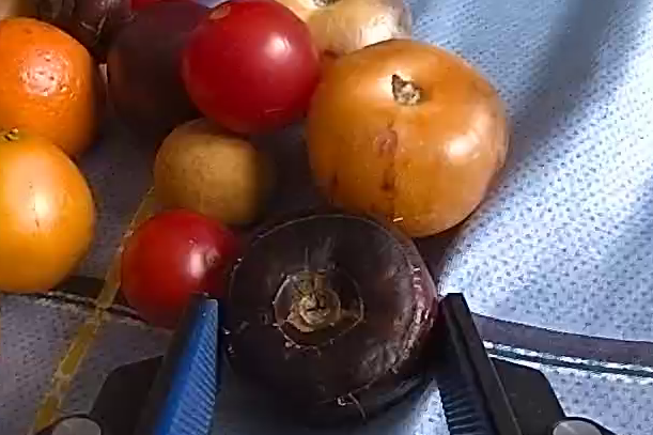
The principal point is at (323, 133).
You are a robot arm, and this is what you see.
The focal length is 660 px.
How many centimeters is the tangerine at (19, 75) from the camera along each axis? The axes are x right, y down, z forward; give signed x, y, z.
(-8.1, -1.8, 15.8)

